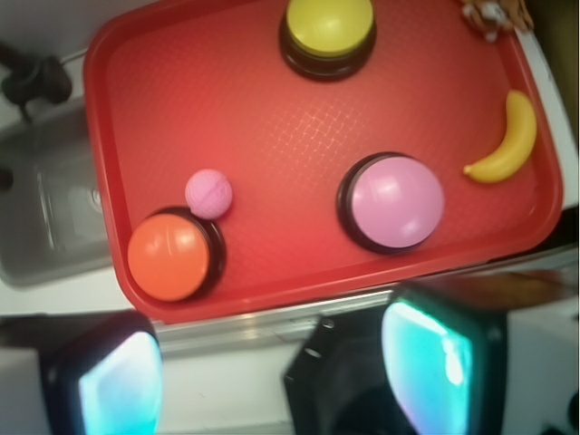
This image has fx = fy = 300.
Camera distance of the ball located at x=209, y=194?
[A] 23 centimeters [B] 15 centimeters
[A] 23 centimeters
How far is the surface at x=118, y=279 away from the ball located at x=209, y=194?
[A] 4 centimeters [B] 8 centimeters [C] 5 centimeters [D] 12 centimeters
[D] 12 centimeters
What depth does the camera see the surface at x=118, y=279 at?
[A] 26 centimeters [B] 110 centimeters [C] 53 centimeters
[A] 26 centimeters
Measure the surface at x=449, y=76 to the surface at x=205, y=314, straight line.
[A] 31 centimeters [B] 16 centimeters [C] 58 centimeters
[A] 31 centimeters
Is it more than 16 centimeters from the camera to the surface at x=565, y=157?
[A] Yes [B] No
[A] Yes
